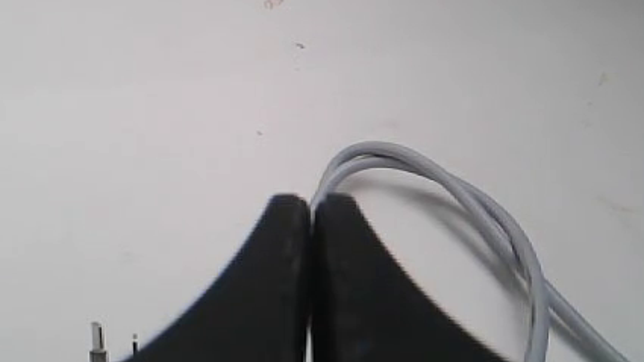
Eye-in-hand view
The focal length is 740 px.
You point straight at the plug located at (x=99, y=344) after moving 0.075 m to the left and 0.116 m down.
